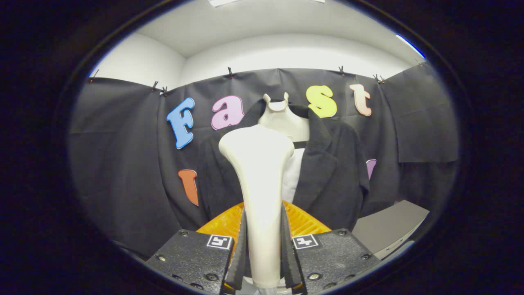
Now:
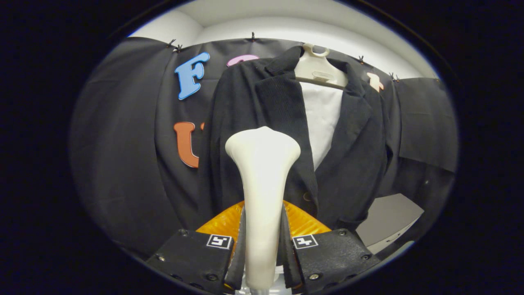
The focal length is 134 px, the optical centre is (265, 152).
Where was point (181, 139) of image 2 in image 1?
[186, 184]
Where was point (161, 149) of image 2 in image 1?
[171, 193]
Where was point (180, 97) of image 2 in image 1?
[177, 147]
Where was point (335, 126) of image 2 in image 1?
[294, 189]
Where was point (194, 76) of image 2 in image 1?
[185, 125]
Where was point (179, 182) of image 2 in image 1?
[193, 220]
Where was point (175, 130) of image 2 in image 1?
[180, 177]
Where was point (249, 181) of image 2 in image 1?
moved
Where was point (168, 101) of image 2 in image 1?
[168, 150]
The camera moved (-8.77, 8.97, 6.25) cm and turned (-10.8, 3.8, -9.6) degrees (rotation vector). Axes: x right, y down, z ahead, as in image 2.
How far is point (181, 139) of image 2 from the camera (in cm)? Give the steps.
Same point in image 1: (186, 184)
Lens distortion: too large to triangulate
Depth ≈ 63.9 cm
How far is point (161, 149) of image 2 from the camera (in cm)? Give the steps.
Same point in image 1: (171, 193)
Lens distortion: too large to triangulate
Depth ≈ 62.0 cm
